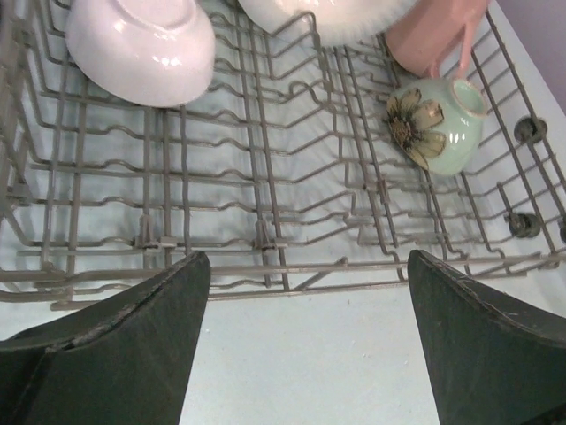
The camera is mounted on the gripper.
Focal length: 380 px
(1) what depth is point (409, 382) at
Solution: 30.9cm
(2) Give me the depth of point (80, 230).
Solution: 25.8cm
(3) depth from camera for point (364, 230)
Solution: 34.9cm
